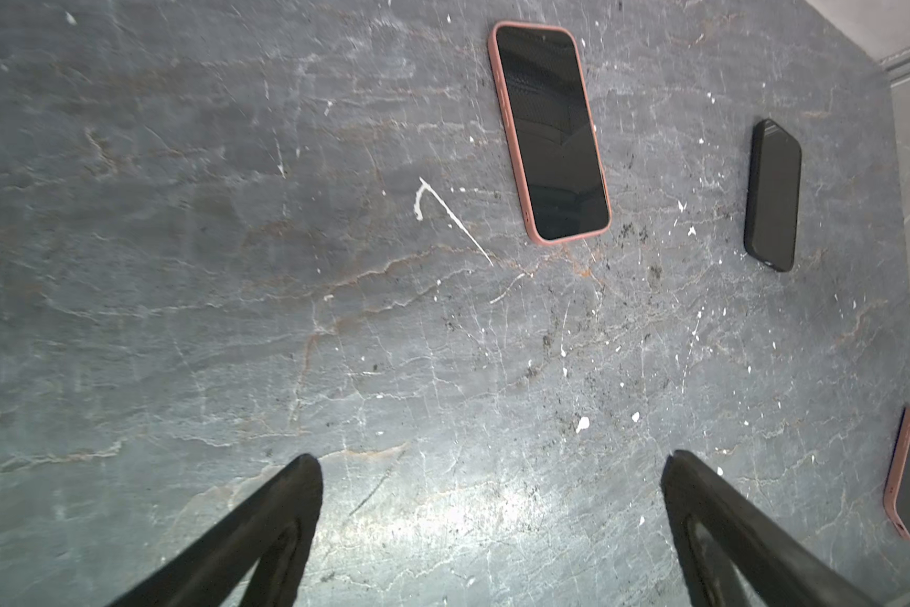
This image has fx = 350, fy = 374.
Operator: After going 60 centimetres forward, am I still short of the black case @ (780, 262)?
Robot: No.
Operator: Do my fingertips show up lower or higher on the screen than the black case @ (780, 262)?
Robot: Lower.
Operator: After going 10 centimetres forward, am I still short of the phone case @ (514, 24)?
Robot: Yes.
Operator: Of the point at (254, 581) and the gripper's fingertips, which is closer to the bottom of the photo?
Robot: The point at (254, 581).
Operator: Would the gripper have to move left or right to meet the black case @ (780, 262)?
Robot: Right.
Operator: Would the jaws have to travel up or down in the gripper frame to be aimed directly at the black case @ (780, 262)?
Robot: Down.
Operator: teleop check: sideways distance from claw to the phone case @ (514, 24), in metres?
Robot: 0.018 metres to the right.
